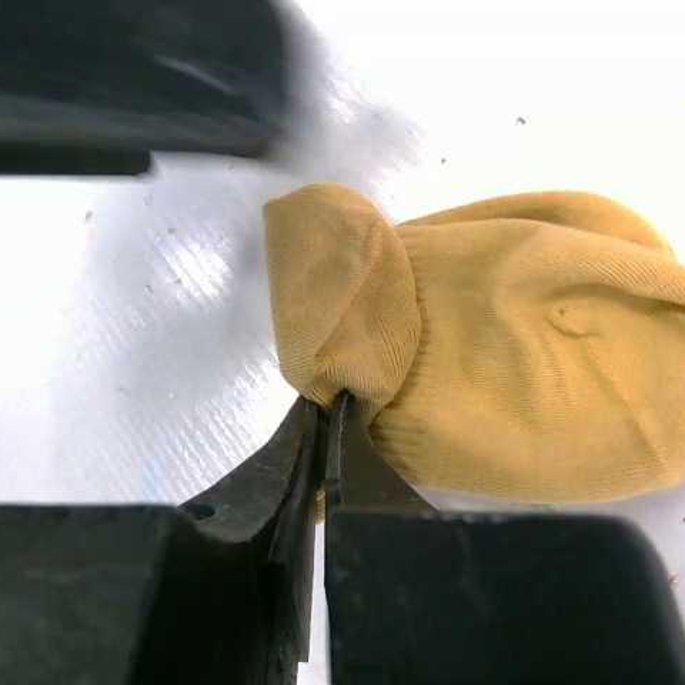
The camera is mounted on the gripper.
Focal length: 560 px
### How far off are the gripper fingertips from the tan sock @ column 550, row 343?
About 5.8 cm.

